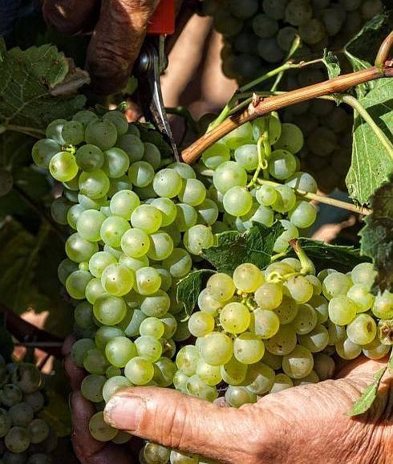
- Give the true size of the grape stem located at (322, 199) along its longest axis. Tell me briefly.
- Probably 5.6 cm.
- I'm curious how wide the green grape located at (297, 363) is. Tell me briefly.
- About 1.4 cm across.
